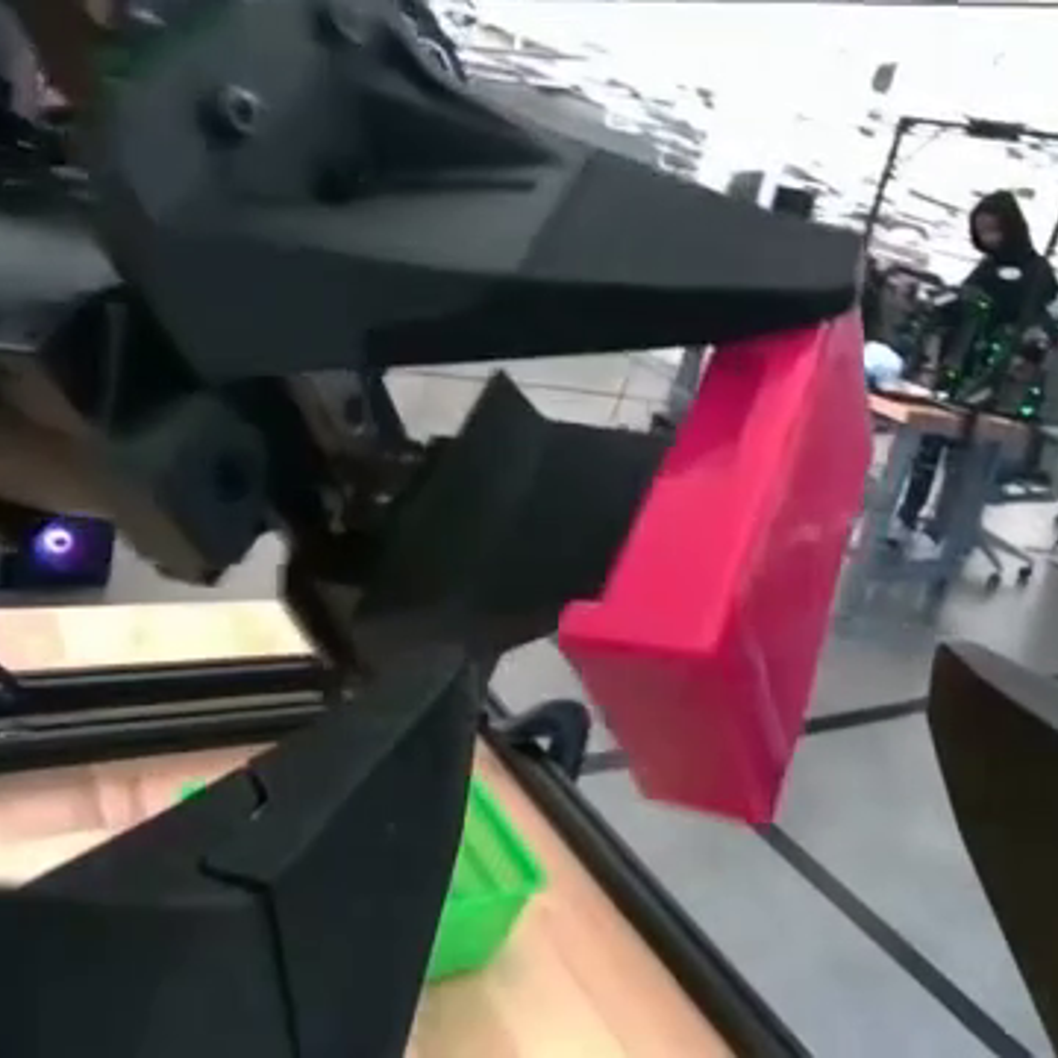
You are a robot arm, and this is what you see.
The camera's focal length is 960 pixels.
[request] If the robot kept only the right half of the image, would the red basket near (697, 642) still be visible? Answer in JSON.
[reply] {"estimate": "yes"}
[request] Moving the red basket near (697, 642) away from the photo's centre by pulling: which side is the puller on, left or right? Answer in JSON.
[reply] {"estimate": "right"}
